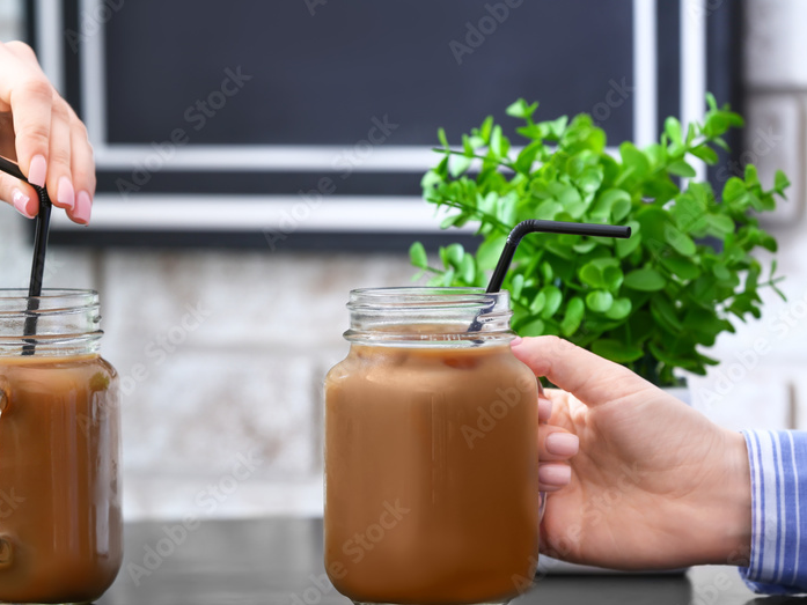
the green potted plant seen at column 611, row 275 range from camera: 82.5 centimetres.
